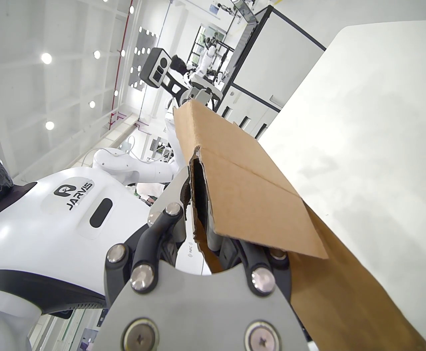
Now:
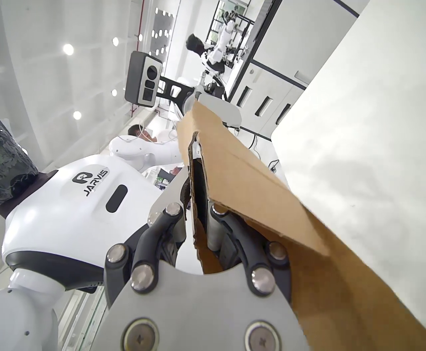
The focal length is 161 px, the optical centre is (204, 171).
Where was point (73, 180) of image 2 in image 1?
[54, 193]
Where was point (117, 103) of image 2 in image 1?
[94, 115]
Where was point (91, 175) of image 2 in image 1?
[74, 187]
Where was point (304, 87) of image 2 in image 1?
[278, 110]
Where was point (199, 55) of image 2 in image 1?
[182, 75]
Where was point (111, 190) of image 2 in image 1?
[96, 204]
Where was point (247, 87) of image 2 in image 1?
[227, 107]
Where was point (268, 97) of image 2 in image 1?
[246, 117]
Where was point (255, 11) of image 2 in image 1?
[234, 39]
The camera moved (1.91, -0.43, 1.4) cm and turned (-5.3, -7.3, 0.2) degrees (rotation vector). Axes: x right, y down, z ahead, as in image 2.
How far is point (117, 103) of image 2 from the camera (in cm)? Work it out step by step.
Same point in image 1: (94, 115)
Lens distortion: small
Without the rotation = (94, 115) rotated by (5.3, 7.3, -0.2) degrees = (118, 103)
Parallax in x = 118 − 117 = 1 px, too small to triangulate
Estimated depth ≈ 525.9 cm
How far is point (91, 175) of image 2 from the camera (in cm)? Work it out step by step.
Same point in image 1: (74, 187)
Lens distortion: small
Without the rotation = (74, 187) rotated by (5.3, 7.3, -0.2) degrees = (105, 172)
Parallax in x = 105 − 91 = 14 px
Pixels from centre = 105 − 204 = -99 px
Depth = (focal length × move right − pixels from centre × move ahead) ÷ parallax = (161 × 1.91 − (-99) × 1.4) ÷ 14 = (307.51 − (-138.6)) ÷ 14 = 446.11 ÷ 14 = 31.9 cm
